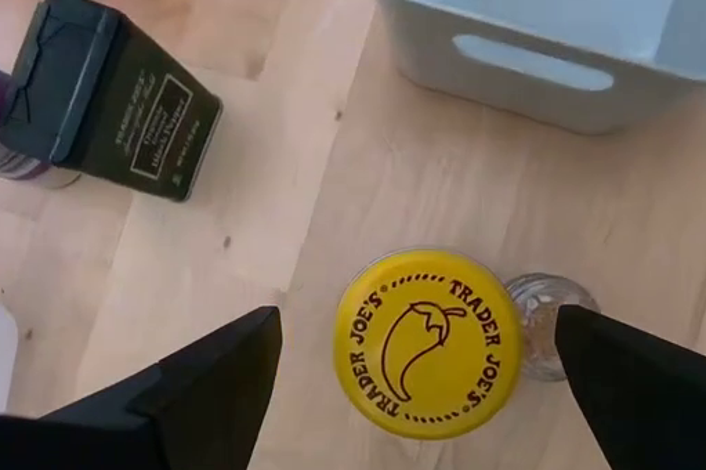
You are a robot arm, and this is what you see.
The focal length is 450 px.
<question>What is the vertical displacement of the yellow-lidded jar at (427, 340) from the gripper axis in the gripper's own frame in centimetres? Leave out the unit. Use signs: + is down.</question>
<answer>0.2</answer>
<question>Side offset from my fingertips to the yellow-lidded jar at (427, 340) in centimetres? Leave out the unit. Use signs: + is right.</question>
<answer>0.3</answer>
